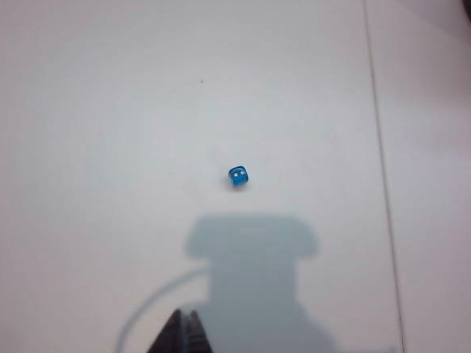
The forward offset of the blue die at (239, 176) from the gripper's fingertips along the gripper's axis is 15.6 centimeters.
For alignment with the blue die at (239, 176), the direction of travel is right.
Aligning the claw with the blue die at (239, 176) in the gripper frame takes 2.0 centimeters right and 5.7 centimeters down.
